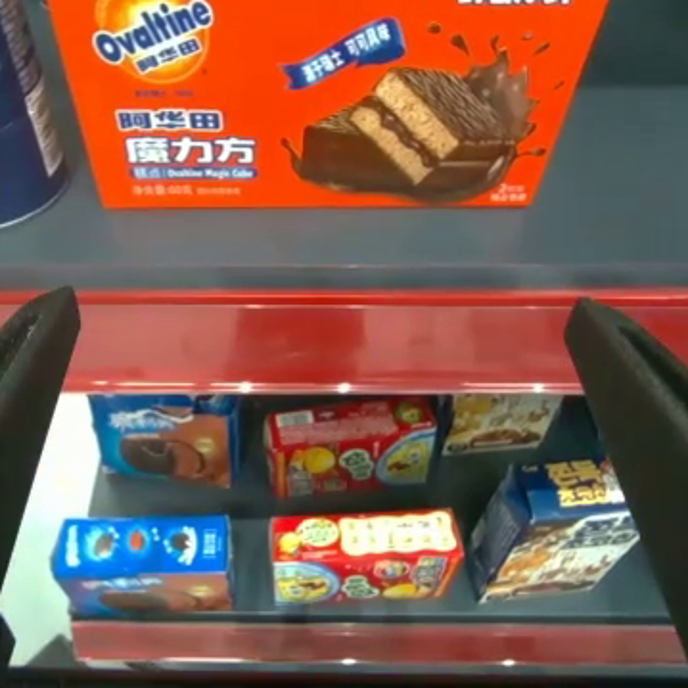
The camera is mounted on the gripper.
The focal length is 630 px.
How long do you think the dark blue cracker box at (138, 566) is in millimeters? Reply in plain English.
Tip to tip, the dark blue cracker box at (138, 566) measures about 136 mm.
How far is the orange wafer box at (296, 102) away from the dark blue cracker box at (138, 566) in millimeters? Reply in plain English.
The orange wafer box at (296, 102) and the dark blue cracker box at (138, 566) are 382 mm apart.
